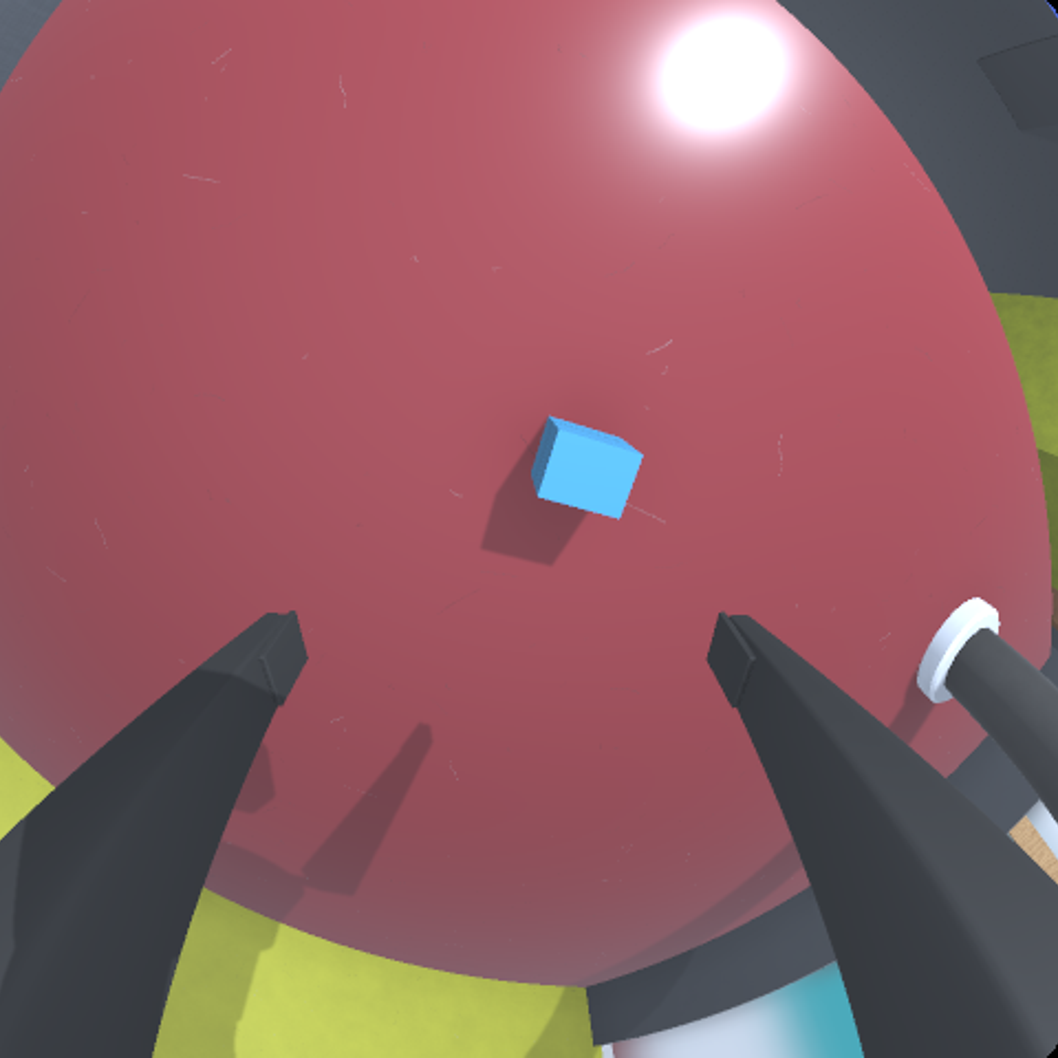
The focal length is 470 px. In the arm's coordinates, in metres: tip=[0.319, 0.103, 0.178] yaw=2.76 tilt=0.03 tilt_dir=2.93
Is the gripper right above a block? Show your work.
Block: at (585, 468)
Where the gripper would land: (498, 475)
Gap right in the image ≈ 0.028 m
Gap up in the image ≈ 0.011 m
Image right, in the arm's axes = (cos(yaw), sin(yaw)) = (cos(2.76), sin(2.76)) = (-0.928, 0.372)
Image up, in the arm's axes = (-sin(yaw), cos(yaw)) = (-0.372, -0.928)
Move = gap right * image right + gap up * image up = 0.028 * (-0.928, 0.372) + 0.011 * (-0.372, -0.928) = (-0.030, 0.000) m
Target = tip + move = (0.319, 0.103) + (-0.030, 0.000) = (0.289, 0.103) m
Distance to move = sqrt((-0.030)^2 + 0.000^2) = 0.030 m
Lined up (within 0.02 m)? 0.030 >= 0.02, so no
